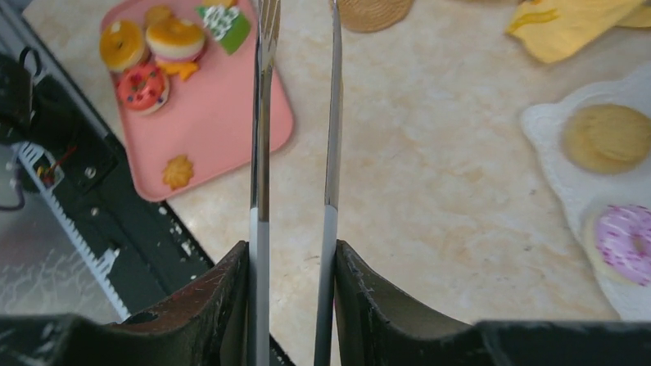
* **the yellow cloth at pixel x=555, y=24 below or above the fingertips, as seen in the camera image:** above
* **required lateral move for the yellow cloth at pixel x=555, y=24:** right
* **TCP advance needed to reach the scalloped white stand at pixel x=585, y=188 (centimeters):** 14.1
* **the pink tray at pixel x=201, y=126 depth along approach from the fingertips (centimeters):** 28.4
